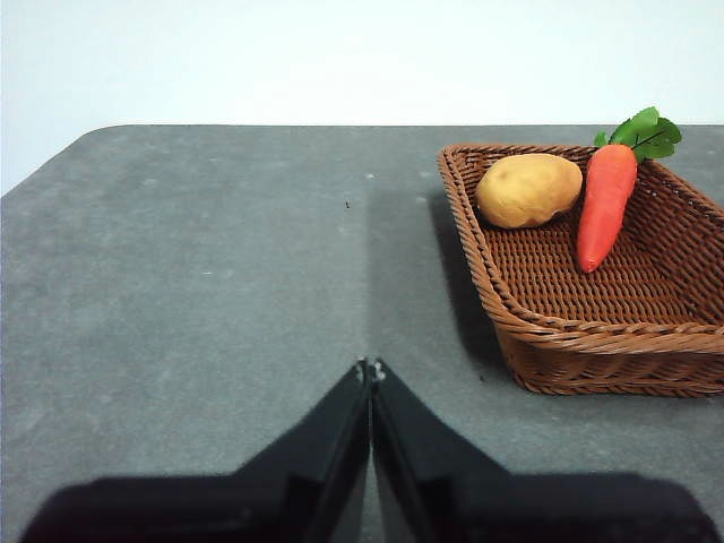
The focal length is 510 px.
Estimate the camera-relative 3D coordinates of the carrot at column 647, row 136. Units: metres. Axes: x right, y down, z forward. (0.236, -0.116, 0.440)
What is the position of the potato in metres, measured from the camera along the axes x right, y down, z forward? (0.122, -0.066, 0.409)
